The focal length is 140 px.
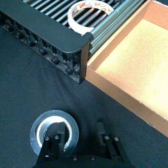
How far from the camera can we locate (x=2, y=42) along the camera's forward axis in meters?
0.26

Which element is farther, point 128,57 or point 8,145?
point 128,57

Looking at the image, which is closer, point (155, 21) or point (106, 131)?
point (106, 131)

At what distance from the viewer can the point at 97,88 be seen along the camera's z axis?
21.7cm

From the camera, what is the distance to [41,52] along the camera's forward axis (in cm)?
23.2

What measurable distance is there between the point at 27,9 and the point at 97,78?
12.6cm

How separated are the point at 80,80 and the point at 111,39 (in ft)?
0.26

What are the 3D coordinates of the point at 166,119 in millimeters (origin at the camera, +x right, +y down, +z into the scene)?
(93, 41, 160)

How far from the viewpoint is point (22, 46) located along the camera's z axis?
25.4 centimetres

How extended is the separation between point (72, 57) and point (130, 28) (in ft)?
0.51

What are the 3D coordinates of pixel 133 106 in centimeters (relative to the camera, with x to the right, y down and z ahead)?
(6.5, 3.0, 18.7)

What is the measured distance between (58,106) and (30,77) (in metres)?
0.07

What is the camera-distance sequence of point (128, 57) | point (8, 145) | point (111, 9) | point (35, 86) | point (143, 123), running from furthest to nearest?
point (111, 9), point (128, 57), point (35, 86), point (143, 123), point (8, 145)

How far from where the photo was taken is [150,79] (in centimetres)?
22.7

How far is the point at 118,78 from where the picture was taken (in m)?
0.23

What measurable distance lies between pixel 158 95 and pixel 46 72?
0.18 meters

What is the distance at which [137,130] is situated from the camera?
0.19m

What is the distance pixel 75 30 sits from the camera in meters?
0.26

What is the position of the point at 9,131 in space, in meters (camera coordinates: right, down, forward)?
(-0.103, 0.065, 0.181)

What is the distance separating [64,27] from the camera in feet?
0.51

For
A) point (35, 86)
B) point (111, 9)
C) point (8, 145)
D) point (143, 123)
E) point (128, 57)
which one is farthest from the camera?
point (111, 9)

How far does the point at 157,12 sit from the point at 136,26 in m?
0.04

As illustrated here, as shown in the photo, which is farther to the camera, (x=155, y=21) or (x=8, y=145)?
(x=155, y=21)
